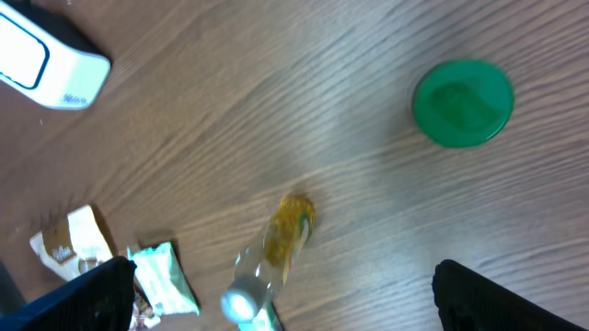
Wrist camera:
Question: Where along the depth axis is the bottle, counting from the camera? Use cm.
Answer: 25.0 cm

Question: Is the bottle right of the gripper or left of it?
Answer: left

